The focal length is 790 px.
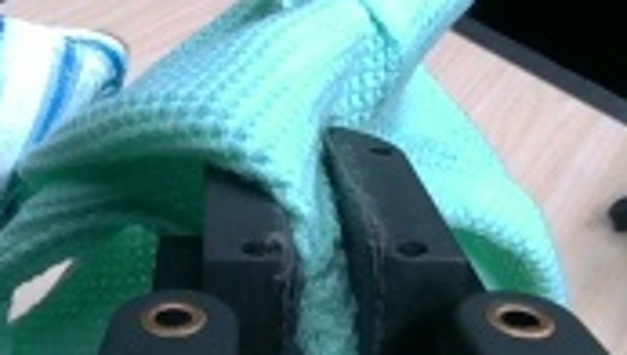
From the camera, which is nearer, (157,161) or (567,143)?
(157,161)

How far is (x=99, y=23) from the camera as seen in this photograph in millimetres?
569

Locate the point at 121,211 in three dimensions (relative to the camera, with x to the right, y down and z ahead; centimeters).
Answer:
(-2.9, 0.5, 11.5)

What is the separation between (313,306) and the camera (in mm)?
89

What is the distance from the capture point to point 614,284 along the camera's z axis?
0.507m

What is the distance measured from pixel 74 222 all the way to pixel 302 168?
0.043 metres

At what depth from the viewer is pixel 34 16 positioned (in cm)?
55.5

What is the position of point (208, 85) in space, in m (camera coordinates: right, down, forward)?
(-0.013, -0.011, 0.095)

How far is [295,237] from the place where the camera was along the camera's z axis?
0.089m

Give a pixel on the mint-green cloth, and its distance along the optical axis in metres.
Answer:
(313, 182), 0.096 metres

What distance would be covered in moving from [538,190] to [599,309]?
0.098 meters

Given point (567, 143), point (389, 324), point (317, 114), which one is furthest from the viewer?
point (567, 143)

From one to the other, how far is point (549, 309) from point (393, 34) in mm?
55

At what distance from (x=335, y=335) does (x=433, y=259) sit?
0.051ft

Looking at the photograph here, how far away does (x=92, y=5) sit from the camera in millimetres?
582

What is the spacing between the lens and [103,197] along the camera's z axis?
11.4 cm

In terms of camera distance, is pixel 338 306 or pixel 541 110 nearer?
pixel 338 306

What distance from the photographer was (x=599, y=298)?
496mm
